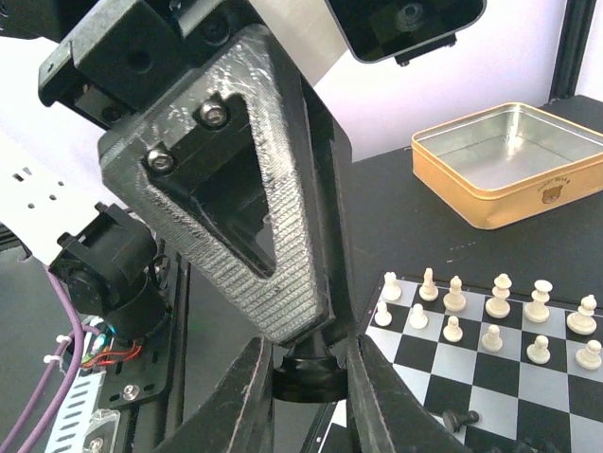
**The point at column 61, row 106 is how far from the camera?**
57.1cm

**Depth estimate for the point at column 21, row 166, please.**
31.6cm

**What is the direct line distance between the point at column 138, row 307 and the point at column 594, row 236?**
49.1cm

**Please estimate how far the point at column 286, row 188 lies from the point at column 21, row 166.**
33.4cm

